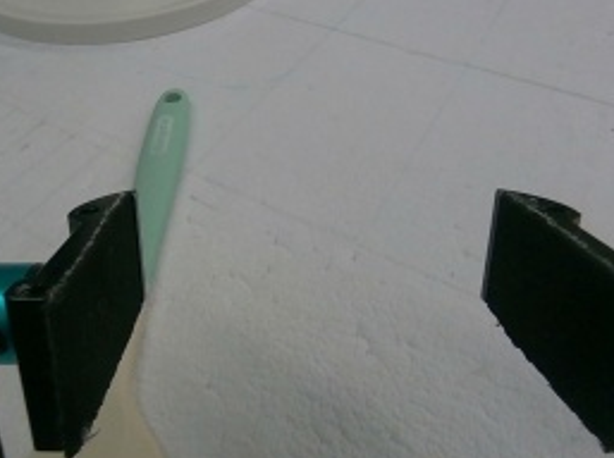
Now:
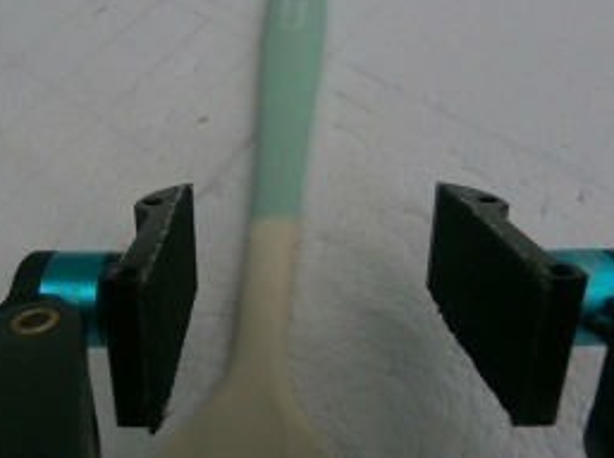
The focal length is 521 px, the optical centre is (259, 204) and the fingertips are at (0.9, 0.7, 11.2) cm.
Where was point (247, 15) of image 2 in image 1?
[132, 145]
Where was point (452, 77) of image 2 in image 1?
[274, 180]
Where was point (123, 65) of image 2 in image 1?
[37, 185]
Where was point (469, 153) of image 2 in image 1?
[279, 232]
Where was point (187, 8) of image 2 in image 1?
[89, 142]
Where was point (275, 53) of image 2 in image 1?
[145, 171]
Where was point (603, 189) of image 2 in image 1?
[369, 250]
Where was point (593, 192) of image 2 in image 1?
[362, 252]
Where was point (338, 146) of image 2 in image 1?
[187, 233]
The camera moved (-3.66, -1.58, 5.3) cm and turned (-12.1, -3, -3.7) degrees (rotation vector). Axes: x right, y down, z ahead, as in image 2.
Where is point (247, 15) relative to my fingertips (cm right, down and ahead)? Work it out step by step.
Same point in image 1: (132, 145)
Lens distortion: small
With the camera's turn undone = (132, 145) rotated by (12.1, 3, 3.7) degrees = (163, 23)
Disparity in x = 163 − 247 = -84 px
Pixels from centre = 163 − 259 = -96 px
Depth = (focal length × move right − pixels from centre × move ahead) ÷ disparity = (521 × (-3.66) − (-96) × 5.3) ÷ (-84) = (-1906.86 − (-508.8)) ÷ (-84) = -1398.06 ÷ (-84) = 16.6 cm
Right of the camera = (x − centre x) × depth ÷ focal length = (247 − 259) × 16.6 ÷ 521 = -0.4 cm
Down from the camera = (y − centre y) × depth ÷ focal length = (15 − 204) × 16.6 ÷ 521 = -6.0 cm
From the fingertips = (right, down, depth) − fingertips = (-0.4, -6.0, 16.6) − (0.9, 0.7, 11.2) = (-1.3, -6.7, 5.4) cm
Would the fingertips close on that exact spot? no
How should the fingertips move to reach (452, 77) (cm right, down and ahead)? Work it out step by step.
Same point in image 1: (274, 180)
Lens distortion: small
With the camera's turn undone = (274, 180) rotated by (12.1, 3, 3.7) degrees = (308, 69)
Disparity in x = 308 − 452 = -144 px
Pixels from centre = 308 − 259 = 49 px
Depth = (focal length × move right − pixels from centre × move ahead) ÷ disparity = (521 × (-3.66) − 49 × 5.3) ÷ (-144) = (-1906.86 − 259.7) ÷ (-144) = -2166.56 ÷ (-144) = 15.0 cm
Right of the camera = (x − centre x) × depth ÷ focal length = (452 − 259) × 15.0 ÷ 521 = 5.6 cm
Down from the camera = (y − centre y) × depth ÷ focal length = (77 − 204) × 15.0 ÷ 521 = -3.7 cm
From the fingertips = (right, down, depth) − fingertips = (5.6, -3.7, 15.0) − (0.9, 0.7, 11.2) = (4.7, -4.4, 3.8) cm
Would the fingertips close on that exact spot? no
